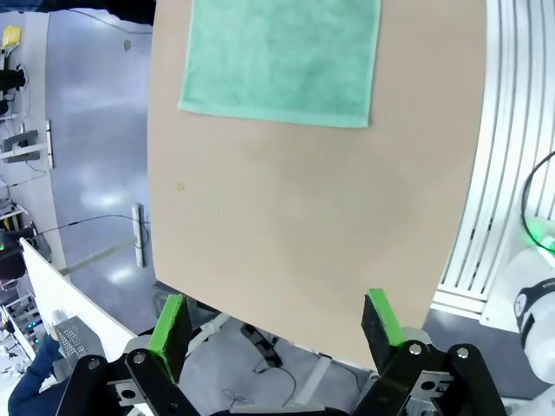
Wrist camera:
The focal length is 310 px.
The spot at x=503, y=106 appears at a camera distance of 42.0 centimetres.
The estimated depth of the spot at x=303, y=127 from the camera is 46.2 centimetres.
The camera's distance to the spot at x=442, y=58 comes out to 34.0 centimetres.
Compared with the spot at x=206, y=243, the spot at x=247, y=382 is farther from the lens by 144.5 centimetres.
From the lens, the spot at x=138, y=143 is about 190.0 centimetres away.
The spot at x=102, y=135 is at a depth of 207.1 centimetres.
